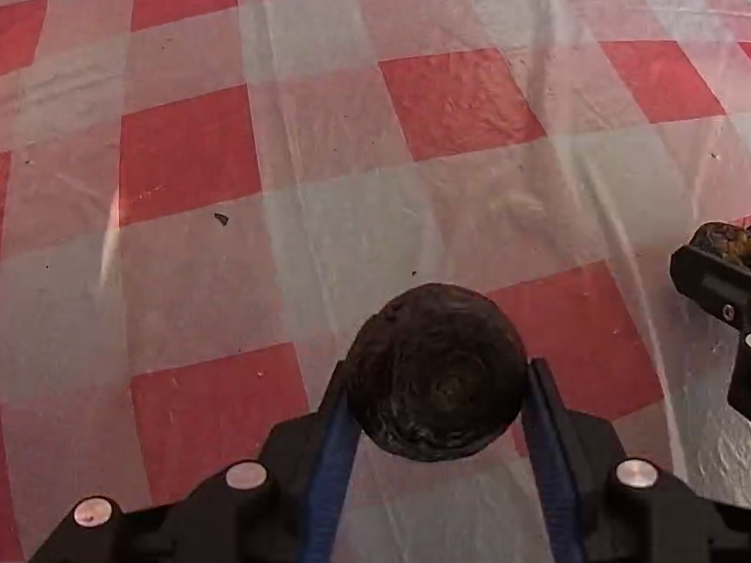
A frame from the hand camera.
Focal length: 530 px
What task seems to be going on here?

A gripper seems to be picking up or holding a round object over a table.

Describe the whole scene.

A black gripper with bluish inner surfaces holds a dark brown, rough, round object between its two fingers. Below it is a red-and-white checked tablecloth with a shiny, wrinkled surface and a few small dark specks. At the right edge, part of another black device can be seen next to a dark object with orange-brown patches.

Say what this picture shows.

The picture shows a two-fingered gripper holding a dark, round, rough-textured object above a red-and-white checked tablecloth.

Measure the red-and-white checked tablecloth seen at column 464, row 111 to the thing seen at column 438, row 386, straight line.

They're about 13.8 cm apart.

